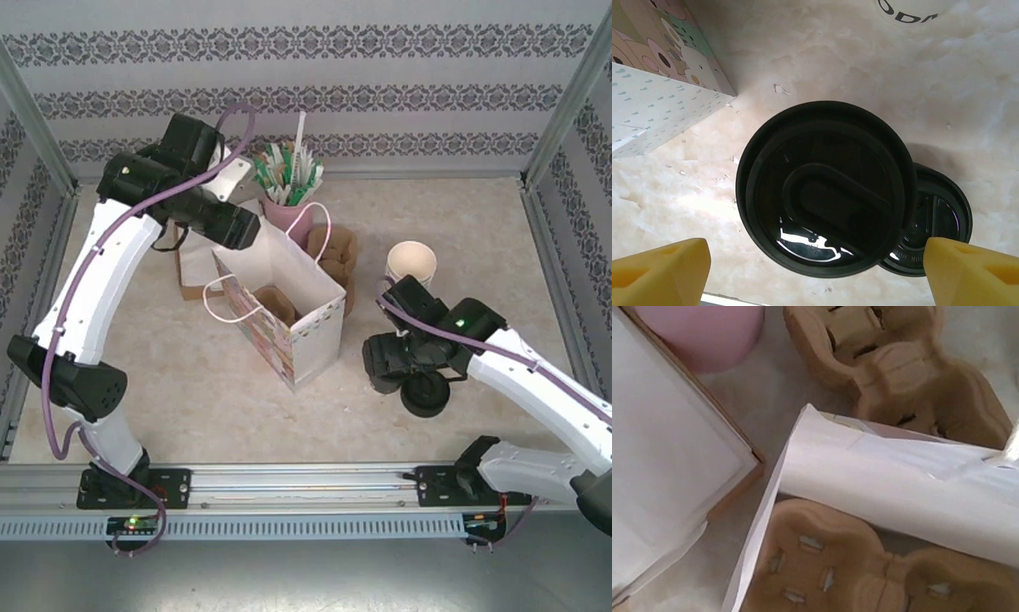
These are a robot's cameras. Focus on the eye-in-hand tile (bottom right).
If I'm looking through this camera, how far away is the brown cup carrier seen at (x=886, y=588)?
~35.0 centimeters.
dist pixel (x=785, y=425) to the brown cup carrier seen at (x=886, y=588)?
~15.8 centimeters.
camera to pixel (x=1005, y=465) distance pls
~14.3 centimeters.
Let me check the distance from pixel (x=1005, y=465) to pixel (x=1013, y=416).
~32.0 centimeters.
